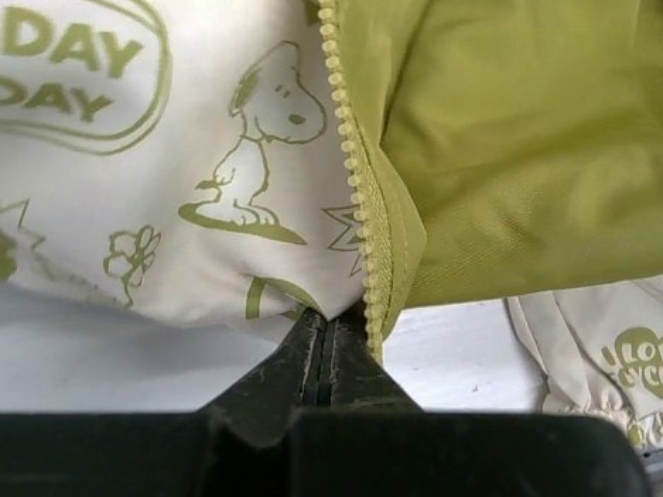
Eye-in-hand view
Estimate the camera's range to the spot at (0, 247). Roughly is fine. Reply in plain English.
Roughly 0.16 m.

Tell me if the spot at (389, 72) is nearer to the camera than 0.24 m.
yes

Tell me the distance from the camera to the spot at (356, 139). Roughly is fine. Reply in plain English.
Roughly 0.13 m from the viewpoint.

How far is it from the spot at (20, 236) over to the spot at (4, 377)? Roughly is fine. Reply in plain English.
Around 0.06 m.

